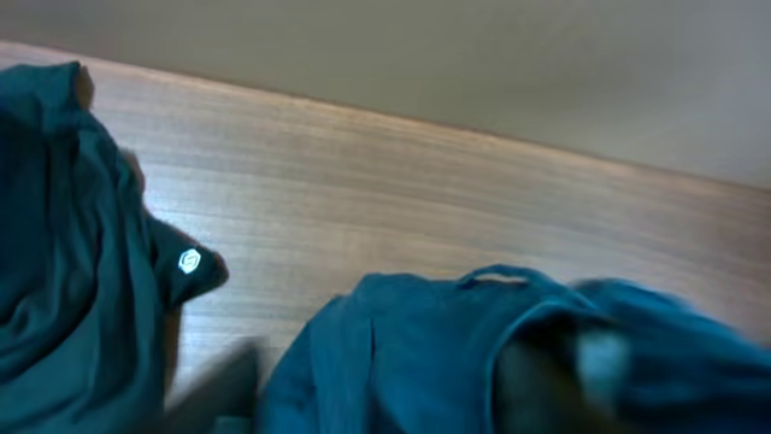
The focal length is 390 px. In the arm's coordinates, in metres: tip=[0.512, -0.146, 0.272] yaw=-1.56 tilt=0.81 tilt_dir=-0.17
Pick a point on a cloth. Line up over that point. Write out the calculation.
Cloth: pixel (103, 269)
Spot straight below the gripper: (325, 354)
Offset right in the picture ≈ -0.178 m
Offset up in the picture ≈ 0.060 m
Picture right, in the arm's axes = (cos(yaw), sin(yaw)) = (cos(-1.56), sin(-1.56)) = (0.011, -1.000)
Picture up, in the arm's axes = (-sin(yaw), cos(yaw)) = (1.000, 0.011)
Move = offset right · picture right + offset up · picture up = -0.178 · (0.011, -1.000) + 0.060 · (1.000, 0.011) = (0.058, 0.179) m
Goal = tip + move = (0.512, -0.146) + (0.058, 0.179) = (0.570, 0.033) m
Distance to move = √(0.058² + 0.179²) = 0.188 m
Already lined up (within 0.02 m)? 0.188 ≥ 0.02, so no
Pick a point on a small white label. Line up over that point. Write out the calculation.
Small white label: pixel (190, 257)
Spot straight below the gripper: (325, 354)
Offset right in the picture ≈ -0.122 m
Offset up in the picture ≈ 0.078 m
Picture right, in the arm's axes = (cos(yaw), sin(yaw)) = (cos(-1.56), sin(-1.56)) = (0.011, -1.000)
Picture up, in the arm's axes = (-sin(yaw), cos(yaw)) = (1.000, 0.011)
Move = offset right · picture right + offset up · picture up = -0.122 · (0.011, -1.000) + 0.078 · (1.000, 0.011) = (0.077, 0.123) m
Goal = tip + move = (0.512, -0.146) + (0.077, 0.123) = (0.589, -0.023) m
Distance to move = √(0.077² + 0.123²) = 0.145 m
Already lined up (within 0.02 m)? 0.145 ≥ 0.02, so no
